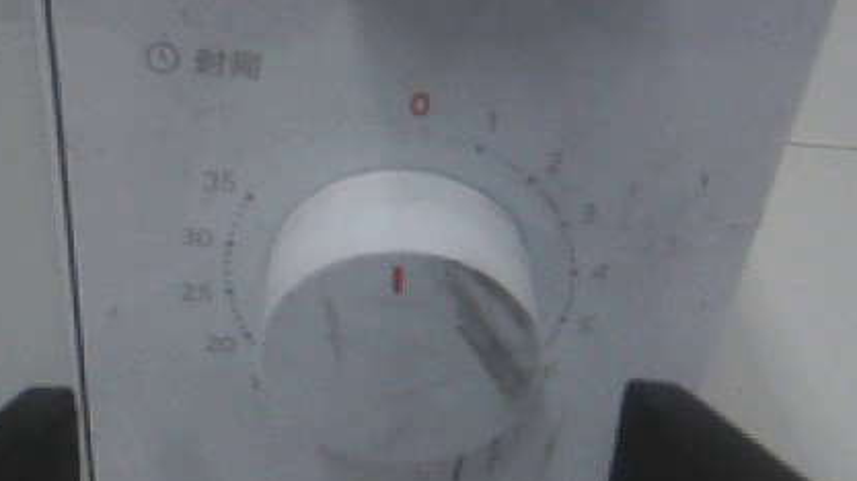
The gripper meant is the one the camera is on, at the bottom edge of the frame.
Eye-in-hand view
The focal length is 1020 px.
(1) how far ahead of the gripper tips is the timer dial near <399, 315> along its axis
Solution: ~0.013m
